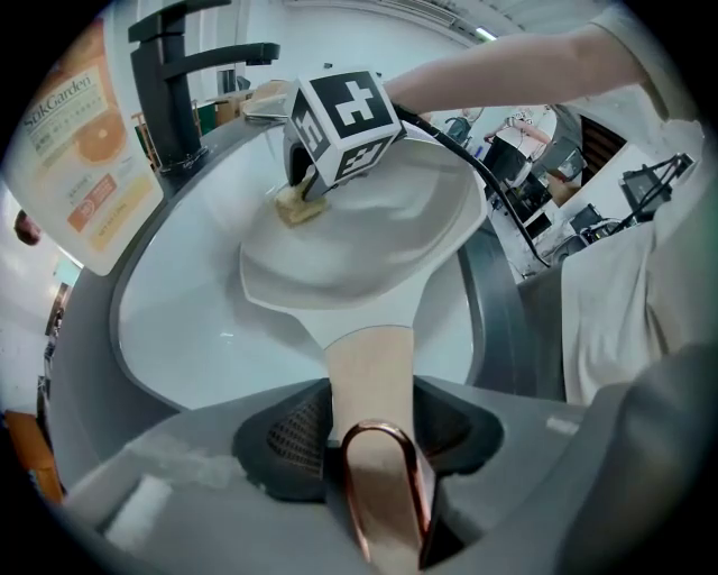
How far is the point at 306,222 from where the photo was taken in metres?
0.261

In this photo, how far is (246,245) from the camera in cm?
22.0

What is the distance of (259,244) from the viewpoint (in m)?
0.227

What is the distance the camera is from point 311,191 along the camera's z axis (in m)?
0.218

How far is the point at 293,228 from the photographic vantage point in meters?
0.255

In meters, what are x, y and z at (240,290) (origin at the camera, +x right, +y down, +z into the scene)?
(-0.162, -0.003, 0.196)

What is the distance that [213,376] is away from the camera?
0.137 metres

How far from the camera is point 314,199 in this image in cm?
23.7

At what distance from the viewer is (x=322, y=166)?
0.135 meters

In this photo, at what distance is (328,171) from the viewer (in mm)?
134

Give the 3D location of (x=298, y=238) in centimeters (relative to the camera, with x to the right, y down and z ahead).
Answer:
(-10.0, -8.4, 24.7)
